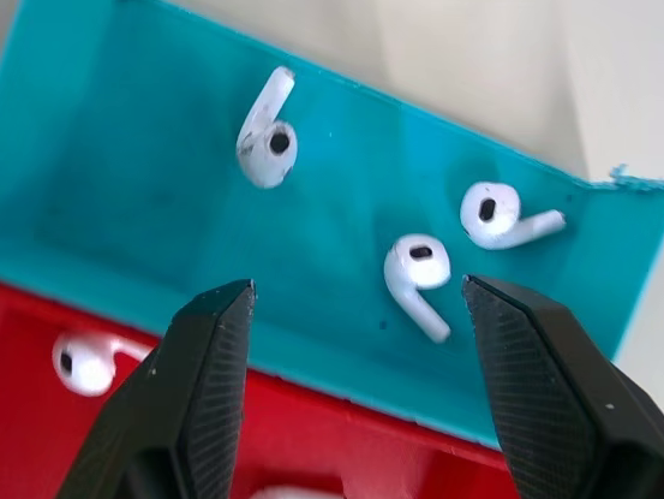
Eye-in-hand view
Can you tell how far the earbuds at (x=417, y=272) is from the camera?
Looks like 15.7cm.

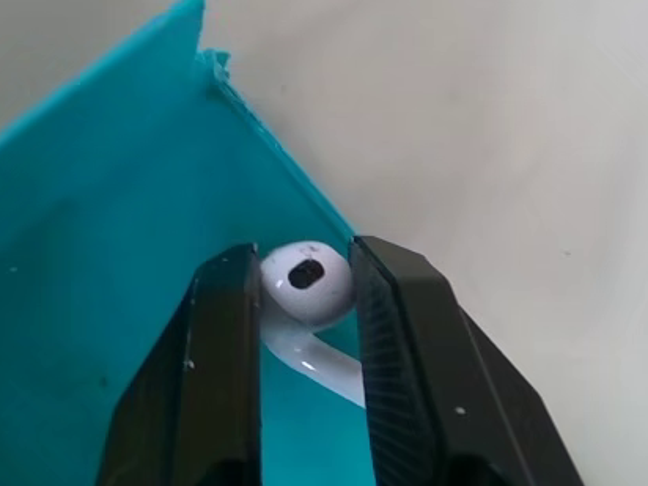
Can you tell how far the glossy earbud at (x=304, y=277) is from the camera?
Looks like 9.6cm.

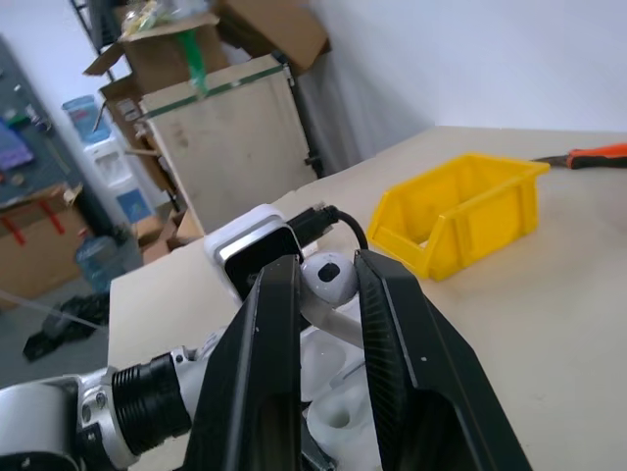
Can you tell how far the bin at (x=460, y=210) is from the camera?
Looks like 36.6cm.

